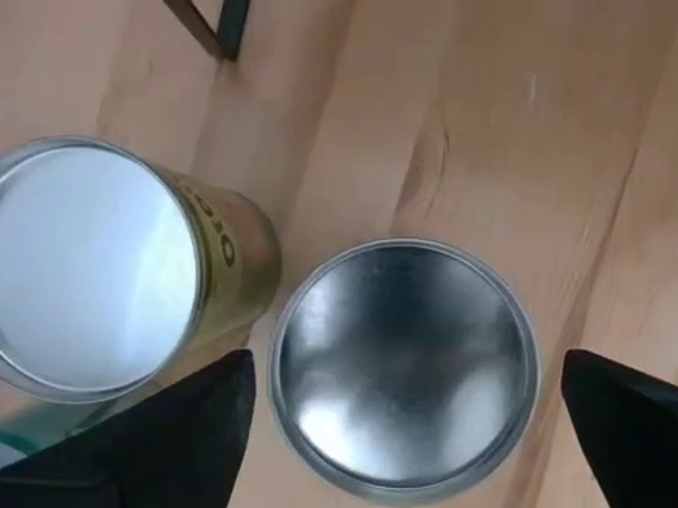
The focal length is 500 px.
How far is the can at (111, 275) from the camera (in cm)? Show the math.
Actual size: about 6.5 cm
Edge pixels: (35, 141), (163, 366)
Size in pixels = sqrt((163 - 35)^2 + (366 - 141)^2) = 259 px
Depth = focal length * actual size / size in pixels = 500 * 6.5 / 259 = 12.5 cm
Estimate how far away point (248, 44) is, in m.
0.214
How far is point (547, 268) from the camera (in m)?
0.217
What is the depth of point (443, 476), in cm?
14.0
